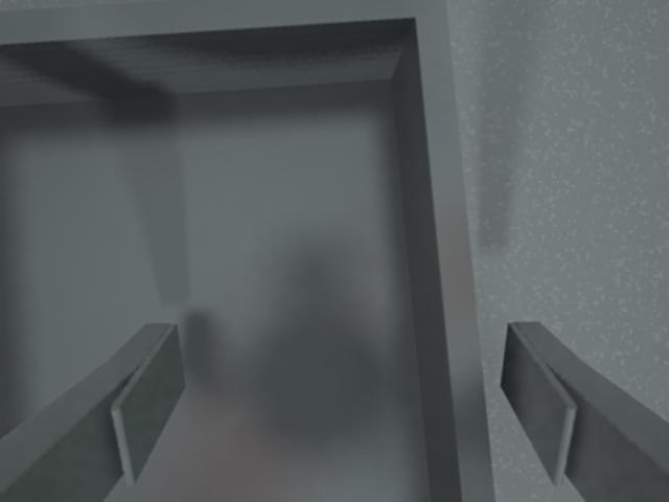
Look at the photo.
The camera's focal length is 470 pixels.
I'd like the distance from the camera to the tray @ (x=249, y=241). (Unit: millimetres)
about 143 mm
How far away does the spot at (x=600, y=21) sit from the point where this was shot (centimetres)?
about 15.4 cm
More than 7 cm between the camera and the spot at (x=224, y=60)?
yes
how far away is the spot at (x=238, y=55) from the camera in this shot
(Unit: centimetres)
about 12.2 cm
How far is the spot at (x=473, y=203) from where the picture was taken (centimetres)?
about 14.9 cm
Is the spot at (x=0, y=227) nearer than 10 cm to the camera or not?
no
